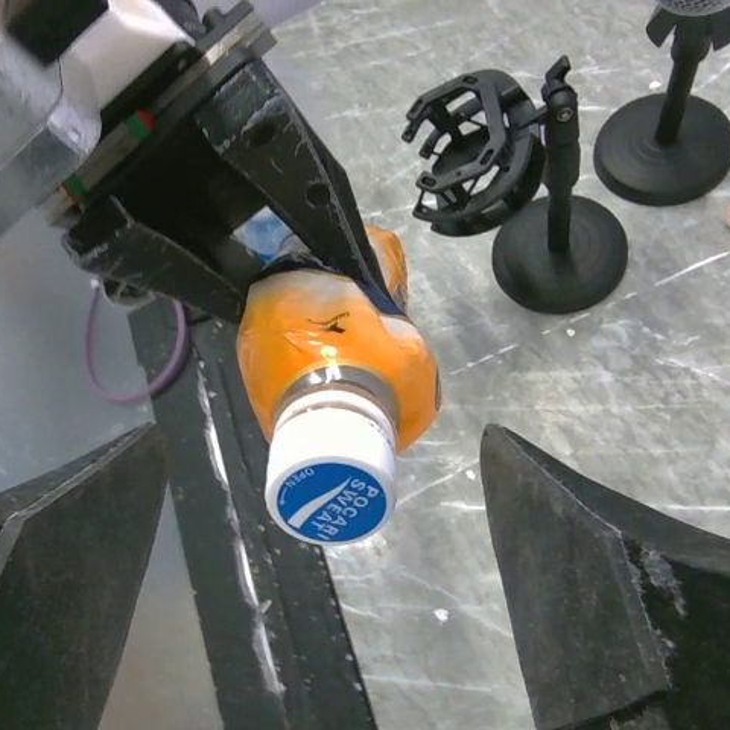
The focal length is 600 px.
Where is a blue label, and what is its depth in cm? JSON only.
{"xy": [330, 502], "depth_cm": 13.5}
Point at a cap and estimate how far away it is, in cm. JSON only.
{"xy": [330, 449], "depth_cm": 13.0}
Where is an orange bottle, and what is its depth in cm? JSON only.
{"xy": [338, 365], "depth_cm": 15.5}
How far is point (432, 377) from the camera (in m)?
0.174
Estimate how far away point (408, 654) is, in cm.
43.9
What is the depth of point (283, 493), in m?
0.134
